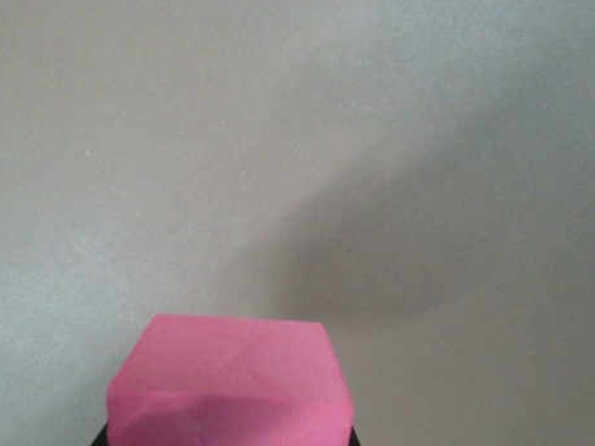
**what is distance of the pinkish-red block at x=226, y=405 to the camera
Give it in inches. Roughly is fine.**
4 inches

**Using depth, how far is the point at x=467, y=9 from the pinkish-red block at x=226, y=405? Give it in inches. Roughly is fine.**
9 inches

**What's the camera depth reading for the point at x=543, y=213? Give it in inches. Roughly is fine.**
11 inches

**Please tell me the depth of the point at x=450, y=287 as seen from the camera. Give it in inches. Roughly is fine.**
11 inches

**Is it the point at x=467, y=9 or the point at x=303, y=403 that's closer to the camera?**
The point at x=303, y=403

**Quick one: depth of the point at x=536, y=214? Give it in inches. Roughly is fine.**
11 inches

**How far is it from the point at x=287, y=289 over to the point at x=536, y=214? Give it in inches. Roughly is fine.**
5 inches

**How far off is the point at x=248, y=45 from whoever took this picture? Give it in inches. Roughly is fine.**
10 inches

